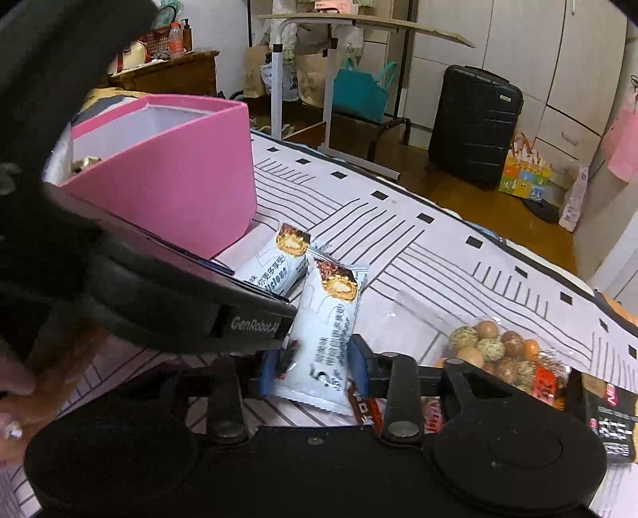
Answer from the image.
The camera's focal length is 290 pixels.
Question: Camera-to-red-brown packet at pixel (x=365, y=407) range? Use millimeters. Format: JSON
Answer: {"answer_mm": 123}

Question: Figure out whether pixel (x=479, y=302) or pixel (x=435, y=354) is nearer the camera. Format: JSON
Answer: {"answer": "pixel (x=435, y=354)"}

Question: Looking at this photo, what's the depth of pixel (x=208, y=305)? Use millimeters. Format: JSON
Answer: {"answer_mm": 74}

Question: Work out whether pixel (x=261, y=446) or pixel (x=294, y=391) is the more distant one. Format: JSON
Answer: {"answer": "pixel (x=294, y=391)"}

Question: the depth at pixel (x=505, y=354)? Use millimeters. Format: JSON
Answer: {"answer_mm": 144}

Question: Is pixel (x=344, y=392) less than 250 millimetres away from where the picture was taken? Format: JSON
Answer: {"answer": true}

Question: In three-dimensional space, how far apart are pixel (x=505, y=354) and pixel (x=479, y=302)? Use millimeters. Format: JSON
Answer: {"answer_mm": 67}

